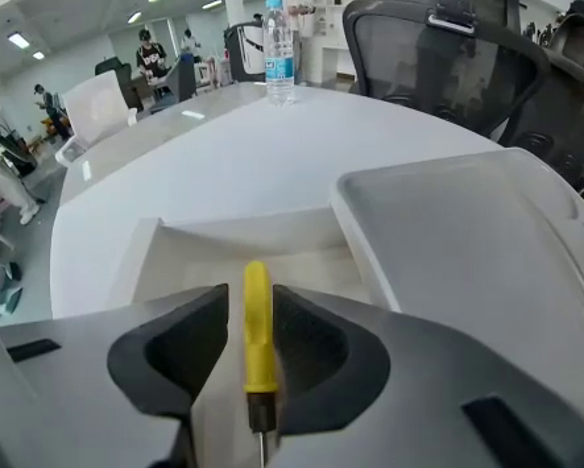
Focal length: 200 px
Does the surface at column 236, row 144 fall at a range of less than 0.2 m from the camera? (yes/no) no
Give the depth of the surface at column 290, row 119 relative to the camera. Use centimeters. Depth: 34.9 cm.
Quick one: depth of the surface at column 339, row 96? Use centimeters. 44.1 cm or so.
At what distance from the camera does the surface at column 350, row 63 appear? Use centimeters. Somewhere near 247.8 cm.
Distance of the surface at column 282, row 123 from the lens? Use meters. Around 0.338 m.
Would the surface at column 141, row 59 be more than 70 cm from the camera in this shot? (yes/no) yes
